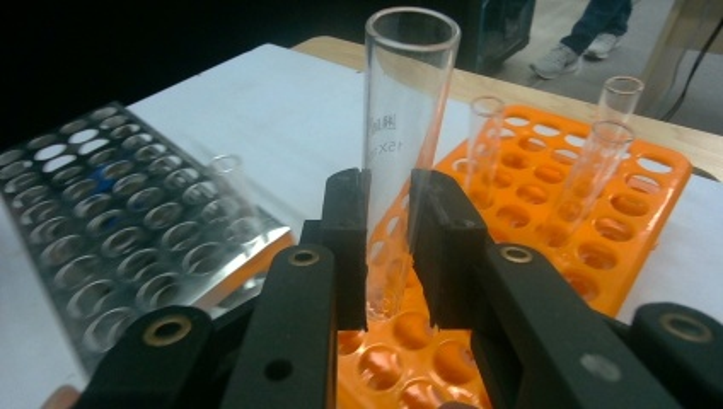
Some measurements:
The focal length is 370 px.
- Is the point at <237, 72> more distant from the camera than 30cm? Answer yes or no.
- yes
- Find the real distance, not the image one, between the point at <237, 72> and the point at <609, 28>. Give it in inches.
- Looks like 77.7in.
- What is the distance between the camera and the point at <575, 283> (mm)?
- Roughly 176mm.
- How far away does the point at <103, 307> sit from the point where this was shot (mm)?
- I'd say 164mm.
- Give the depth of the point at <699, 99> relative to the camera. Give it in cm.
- It's roughly 119.9cm from the lens.
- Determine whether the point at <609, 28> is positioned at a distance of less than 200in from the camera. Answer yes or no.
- yes
